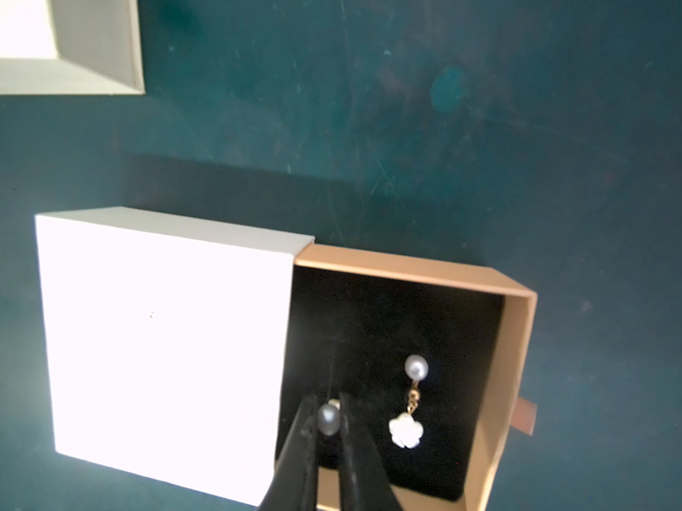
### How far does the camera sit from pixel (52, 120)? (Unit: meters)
Pixel (52, 120) sits about 0.125 meters away.

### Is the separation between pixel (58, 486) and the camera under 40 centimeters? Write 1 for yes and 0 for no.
1

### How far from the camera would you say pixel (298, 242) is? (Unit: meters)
Depth: 0.112 meters.

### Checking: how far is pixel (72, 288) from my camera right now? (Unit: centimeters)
About 10.1 centimeters.

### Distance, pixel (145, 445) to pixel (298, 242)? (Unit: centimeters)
Roughly 9.7 centimeters.

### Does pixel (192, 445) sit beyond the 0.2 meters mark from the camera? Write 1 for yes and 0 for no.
0

